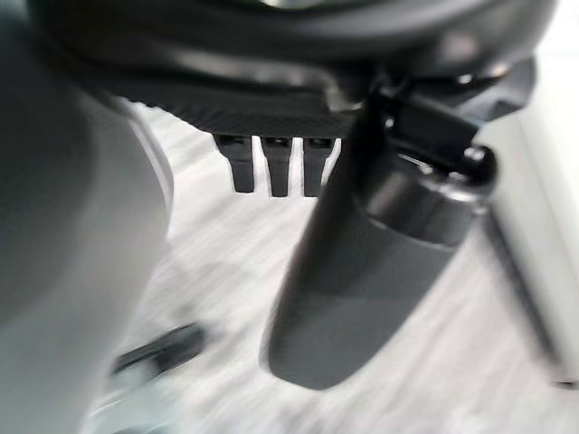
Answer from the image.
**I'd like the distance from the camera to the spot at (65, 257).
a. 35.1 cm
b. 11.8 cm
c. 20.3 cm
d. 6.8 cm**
b.

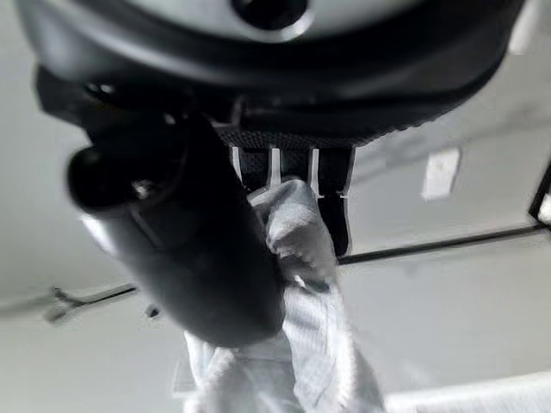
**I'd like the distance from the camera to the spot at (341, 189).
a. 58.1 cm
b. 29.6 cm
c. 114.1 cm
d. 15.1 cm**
d.

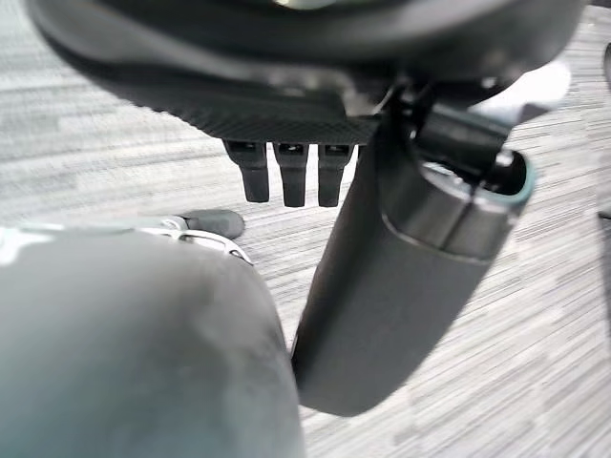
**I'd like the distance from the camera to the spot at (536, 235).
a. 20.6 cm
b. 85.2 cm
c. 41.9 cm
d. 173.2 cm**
b.

